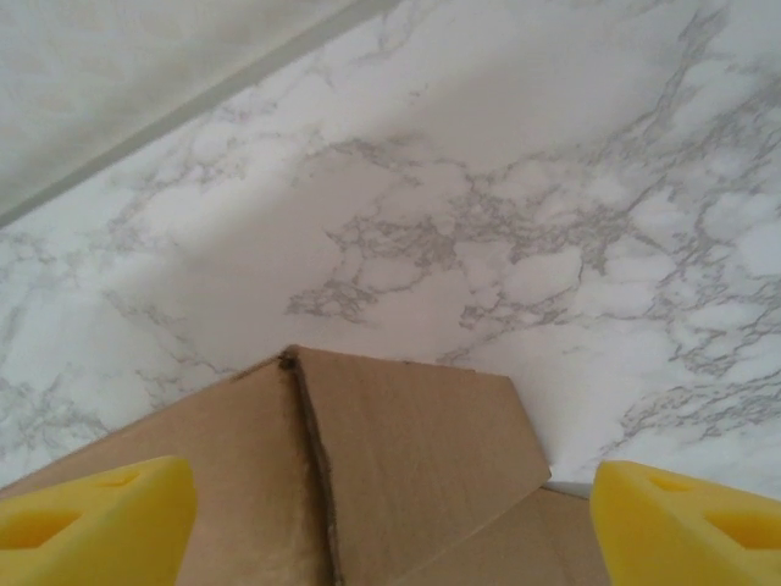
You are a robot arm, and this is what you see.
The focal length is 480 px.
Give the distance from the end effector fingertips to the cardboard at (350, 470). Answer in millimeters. I'd put it at 12 mm.
